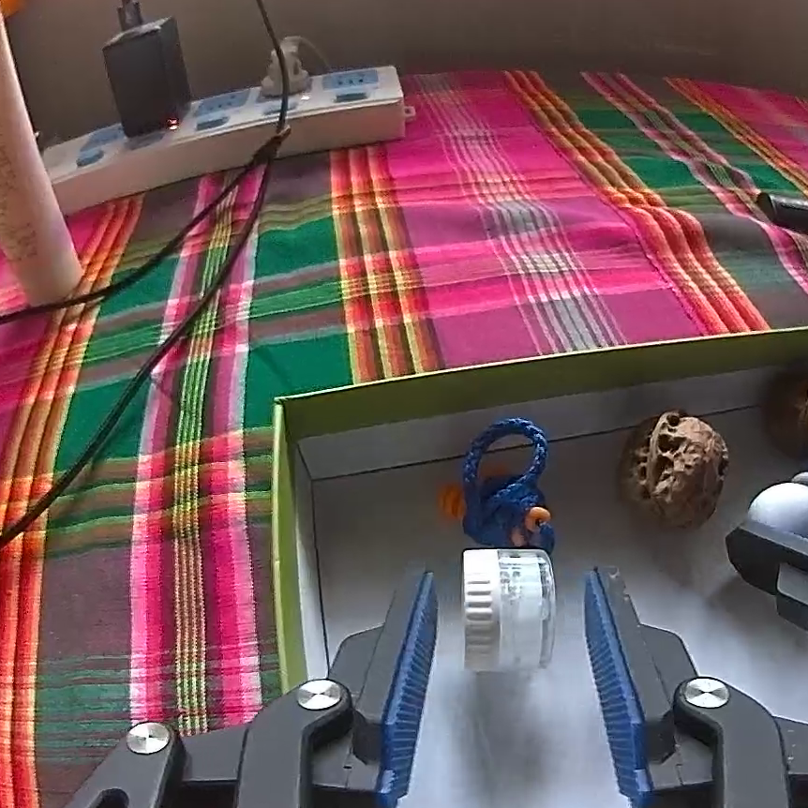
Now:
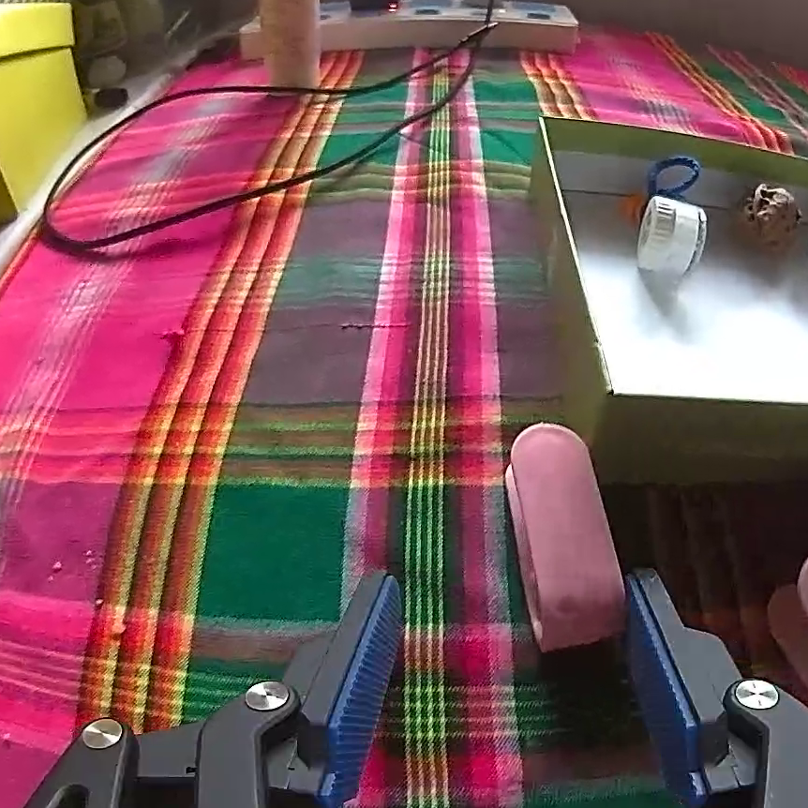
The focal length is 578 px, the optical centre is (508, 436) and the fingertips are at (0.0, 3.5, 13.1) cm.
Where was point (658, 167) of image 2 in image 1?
[481, 446]
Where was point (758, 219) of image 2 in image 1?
[658, 498]
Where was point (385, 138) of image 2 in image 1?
[132, 393]
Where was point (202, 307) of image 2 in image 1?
out of view
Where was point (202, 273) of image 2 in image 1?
out of view
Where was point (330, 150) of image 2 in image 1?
[70, 431]
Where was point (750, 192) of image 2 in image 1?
[641, 439]
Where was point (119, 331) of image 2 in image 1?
out of view
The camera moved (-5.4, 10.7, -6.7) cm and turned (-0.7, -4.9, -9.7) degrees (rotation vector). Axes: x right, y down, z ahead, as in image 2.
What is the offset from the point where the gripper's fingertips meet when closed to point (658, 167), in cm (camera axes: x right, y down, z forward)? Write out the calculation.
In image 1: (481, 446)
Lens distortion: too large to triangulate
Estimated depth ≈ 20.3 cm
Right of the camera ≈ 5.9 cm
Down from the camera ≈ -10.5 cm
Offset = (right, down, depth) − fingertips = (5.9, -10.5, 20.3) − (0.0, 3.5, 13.1) = (5.9, -14.0, 7.2) cm
Between the fingers? no
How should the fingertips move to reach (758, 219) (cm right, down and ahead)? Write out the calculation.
In image 1: (658, 498)
Lens distortion: too large to triangulate
Estimated depth ≈ 20.2 cm
Right of the camera ≈ 9.9 cm
Down from the camera ≈ -8.6 cm
Offset = (right, down, depth) − fingertips = (9.9, -8.6, 20.2) − (0.0, 3.5, 13.1) = (9.9, -12.1, 7.1) cm
Between the fingers? no
